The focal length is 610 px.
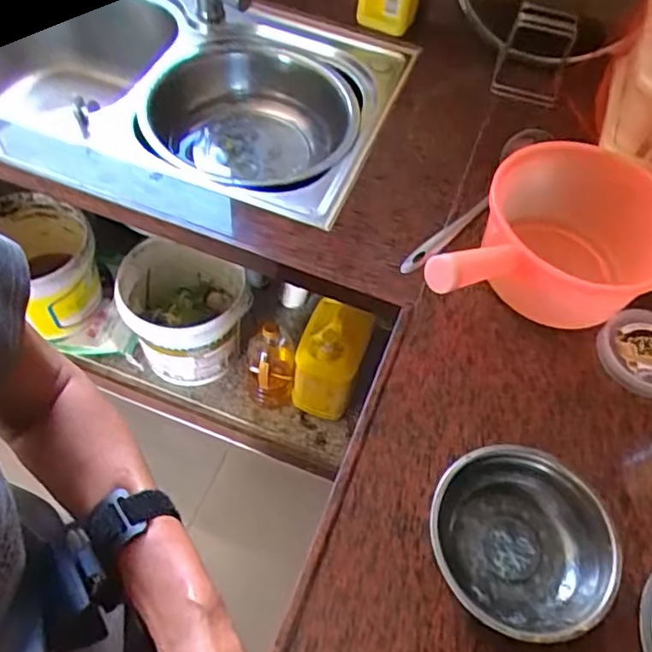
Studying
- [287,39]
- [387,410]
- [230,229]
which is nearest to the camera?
[387,410]

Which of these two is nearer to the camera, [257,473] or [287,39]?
[287,39]

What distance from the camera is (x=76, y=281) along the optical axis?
1294 mm

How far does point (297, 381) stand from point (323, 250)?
649 millimetres

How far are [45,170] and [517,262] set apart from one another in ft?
1.89

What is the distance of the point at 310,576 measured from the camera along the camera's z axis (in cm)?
54.7

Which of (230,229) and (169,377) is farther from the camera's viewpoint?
(169,377)

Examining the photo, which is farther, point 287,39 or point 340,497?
point 287,39

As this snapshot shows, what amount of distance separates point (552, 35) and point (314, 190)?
1.428 ft

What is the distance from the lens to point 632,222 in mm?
752

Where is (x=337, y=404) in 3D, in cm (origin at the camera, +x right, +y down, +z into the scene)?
(2.6, 17.6, 137.1)

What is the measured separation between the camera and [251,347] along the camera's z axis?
1289 mm

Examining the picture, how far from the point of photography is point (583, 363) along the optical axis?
68.6cm

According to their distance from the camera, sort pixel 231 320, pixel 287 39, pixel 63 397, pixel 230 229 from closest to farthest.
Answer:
1. pixel 63 397
2. pixel 230 229
3. pixel 287 39
4. pixel 231 320

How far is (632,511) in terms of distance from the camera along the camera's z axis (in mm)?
602

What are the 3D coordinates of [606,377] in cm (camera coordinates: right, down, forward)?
(31.2, 5.8, 67.9)

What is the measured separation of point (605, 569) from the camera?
0.51 metres

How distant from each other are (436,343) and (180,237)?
0.33m

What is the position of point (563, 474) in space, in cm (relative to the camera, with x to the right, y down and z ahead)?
(21.9, 13.7, 56.2)

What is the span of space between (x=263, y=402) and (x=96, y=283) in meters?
0.48

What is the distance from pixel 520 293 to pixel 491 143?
277mm

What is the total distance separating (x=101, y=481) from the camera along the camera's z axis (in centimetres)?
39.1

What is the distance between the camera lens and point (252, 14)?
100.5cm
